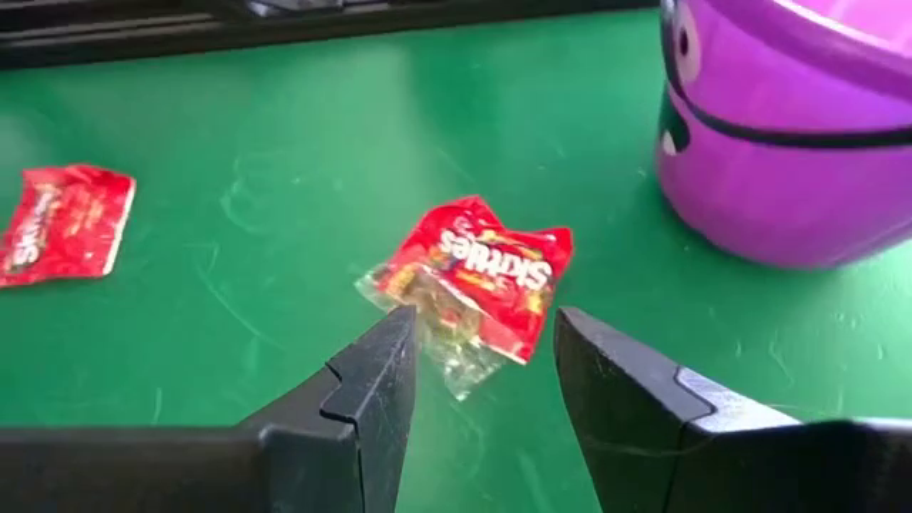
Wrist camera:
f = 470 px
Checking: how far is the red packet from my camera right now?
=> 22.5 cm
